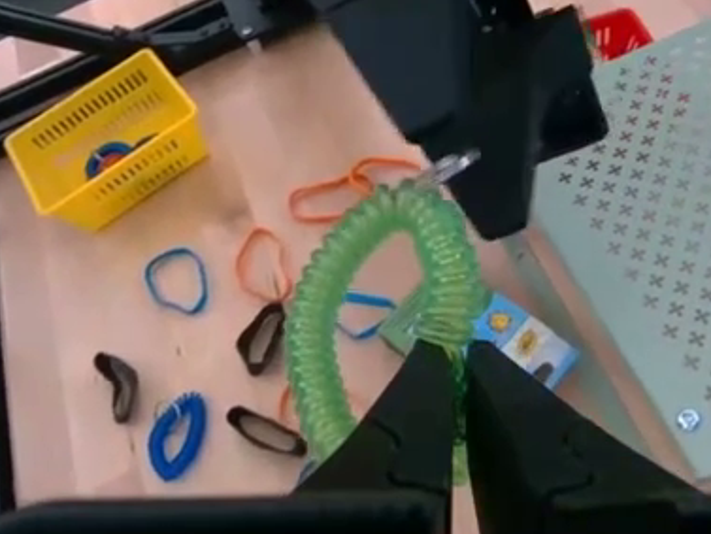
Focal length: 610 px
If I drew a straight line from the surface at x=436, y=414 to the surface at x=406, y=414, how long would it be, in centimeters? 0.4
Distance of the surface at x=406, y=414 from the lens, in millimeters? 76
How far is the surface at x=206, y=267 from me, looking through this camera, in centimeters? 51.5
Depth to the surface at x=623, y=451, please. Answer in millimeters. 65
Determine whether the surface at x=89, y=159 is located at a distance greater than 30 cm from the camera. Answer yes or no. yes
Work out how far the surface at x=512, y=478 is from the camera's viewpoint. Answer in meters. 0.069
